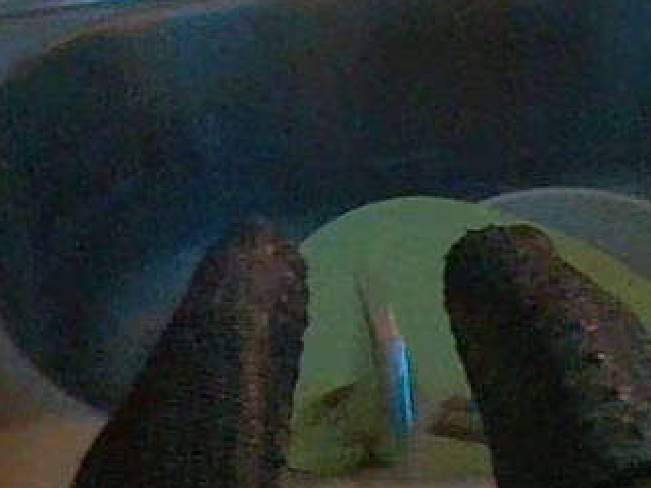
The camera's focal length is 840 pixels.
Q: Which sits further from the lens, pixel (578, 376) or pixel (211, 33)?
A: Pixel (211, 33).
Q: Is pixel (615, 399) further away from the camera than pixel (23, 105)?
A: No.
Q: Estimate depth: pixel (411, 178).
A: 53.5 centimeters.
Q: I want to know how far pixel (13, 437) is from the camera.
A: 14.1 centimeters.
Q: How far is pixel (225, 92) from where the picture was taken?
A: 46.9 centimeters.
